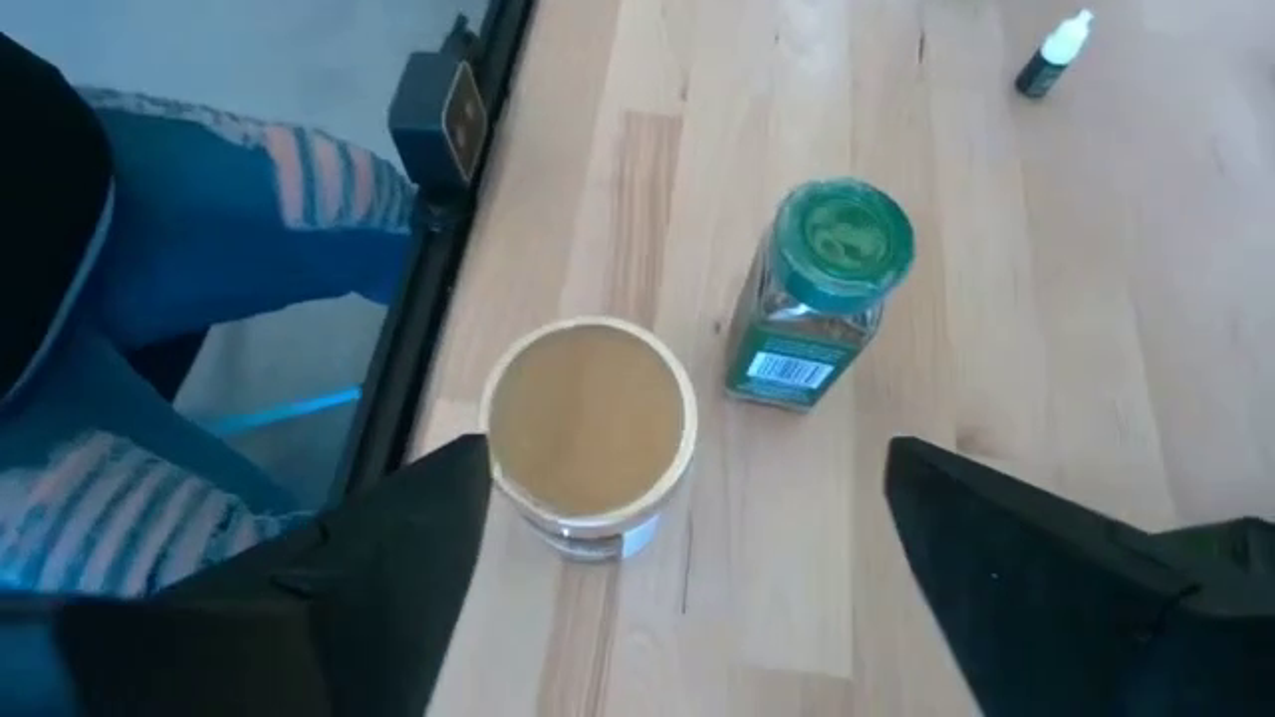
object width the tan-lid jar at (x=590, y=433) - 2.3 in
farther from camera (the spice jar at (x=817, y=295) vs the tan-lid jar at (x=590, y=433)) - the spice jar
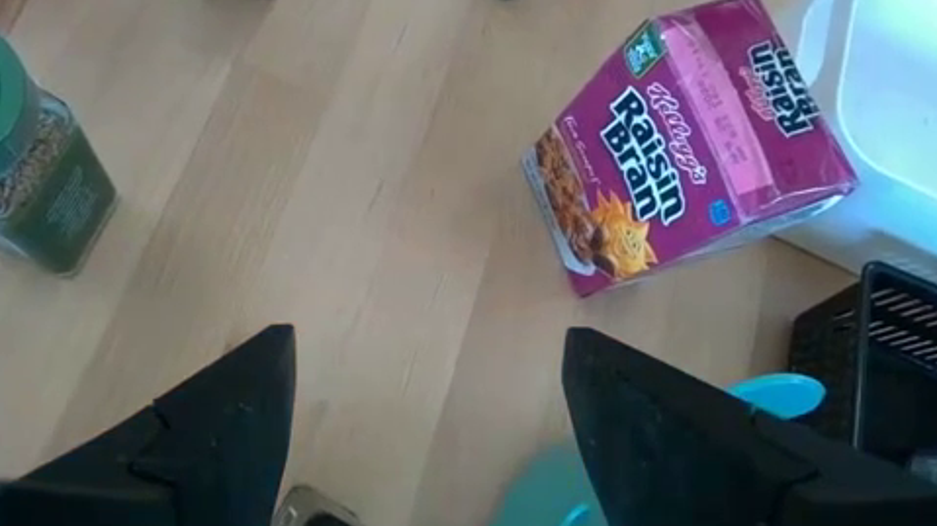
object width the pink raisin-bran box - 2.9 in
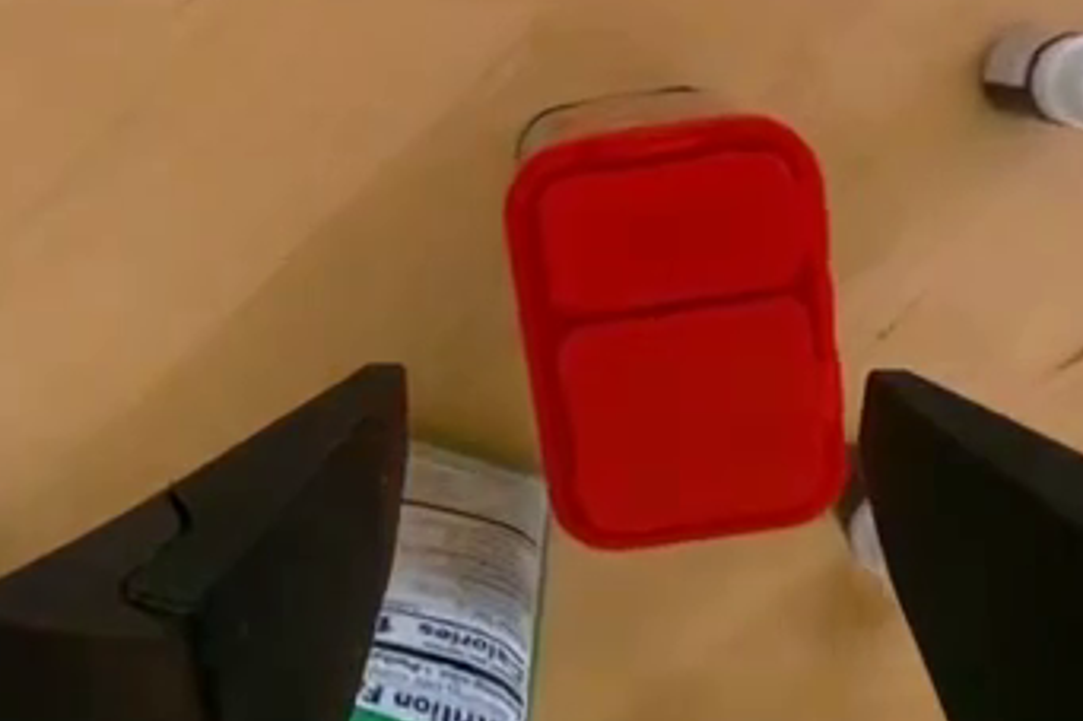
object width the red-lidded spice tin - 1.9 in
